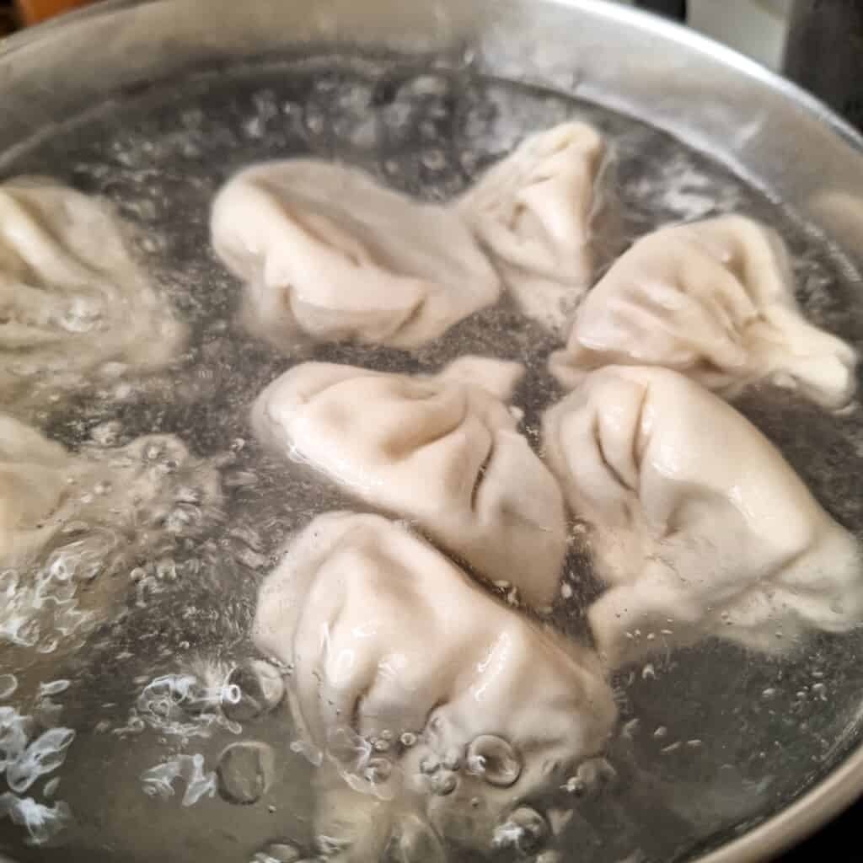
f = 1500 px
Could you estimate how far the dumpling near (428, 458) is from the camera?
about 26.0 centimeters
